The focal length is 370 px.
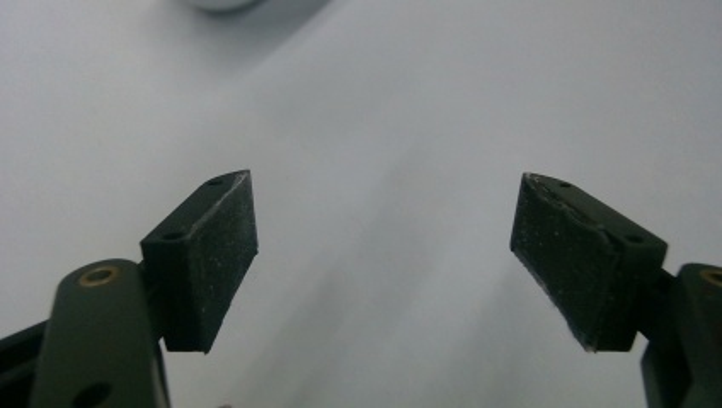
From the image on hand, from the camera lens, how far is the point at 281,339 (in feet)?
0.51

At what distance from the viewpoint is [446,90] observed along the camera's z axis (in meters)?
0.20

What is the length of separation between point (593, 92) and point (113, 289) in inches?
8.87

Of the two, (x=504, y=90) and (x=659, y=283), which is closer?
(x=659, y=283)

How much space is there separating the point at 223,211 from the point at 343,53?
0.15m

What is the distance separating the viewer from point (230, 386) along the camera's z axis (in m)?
0.15

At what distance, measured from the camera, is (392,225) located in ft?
0.57

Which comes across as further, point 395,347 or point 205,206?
point 395,347

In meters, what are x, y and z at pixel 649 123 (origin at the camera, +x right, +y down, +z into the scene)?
(0.149, -0.041, 0.188)

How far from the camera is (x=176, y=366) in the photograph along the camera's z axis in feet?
0.49

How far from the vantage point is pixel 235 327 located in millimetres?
156

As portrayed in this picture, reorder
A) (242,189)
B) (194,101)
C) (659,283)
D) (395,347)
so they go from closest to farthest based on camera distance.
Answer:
(659,283)
(242,189)
(395,347)
(194,101)

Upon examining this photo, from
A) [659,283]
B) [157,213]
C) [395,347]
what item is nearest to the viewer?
[659,283]

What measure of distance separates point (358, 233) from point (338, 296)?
0.03 meters

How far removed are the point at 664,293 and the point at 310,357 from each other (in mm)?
122

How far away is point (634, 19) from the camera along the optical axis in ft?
0.70

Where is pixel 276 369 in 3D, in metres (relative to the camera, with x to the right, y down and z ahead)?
(-0.034, 0.068, 0.150)

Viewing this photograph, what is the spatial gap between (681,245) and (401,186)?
130 mm

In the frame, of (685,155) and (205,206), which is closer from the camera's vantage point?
(205,206)

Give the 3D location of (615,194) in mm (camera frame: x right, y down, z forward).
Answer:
(123, -4, 176)

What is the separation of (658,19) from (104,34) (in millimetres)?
329

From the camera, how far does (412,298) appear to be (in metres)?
0.16

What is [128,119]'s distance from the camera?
0.652ft
